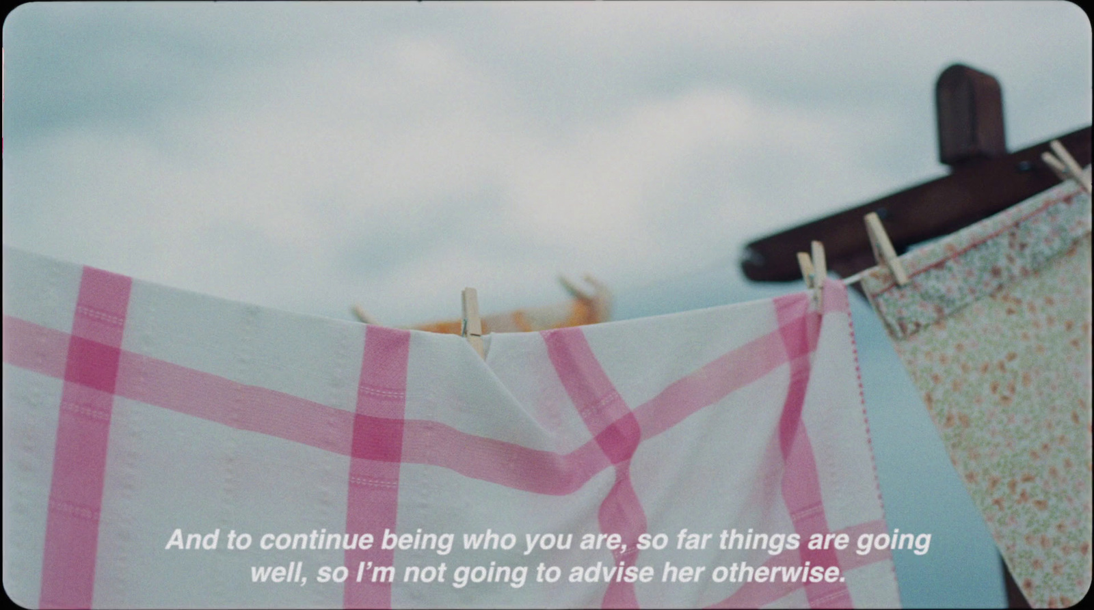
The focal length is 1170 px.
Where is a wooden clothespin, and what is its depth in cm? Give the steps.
Position in the image: (884, 248)
Edges: (867, 214), (902, 284)
Size in pixels = √((902 − 867)² + (284 − 214)²) = 78 px
Real size ≈ 7.0 cm
Distance = focal length × real size ÷ size in pixels = 1170 × 7.0 ÷ 78 = 105.0 cm
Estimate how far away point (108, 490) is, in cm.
79.9
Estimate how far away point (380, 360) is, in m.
0.878
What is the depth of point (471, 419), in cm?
89.6
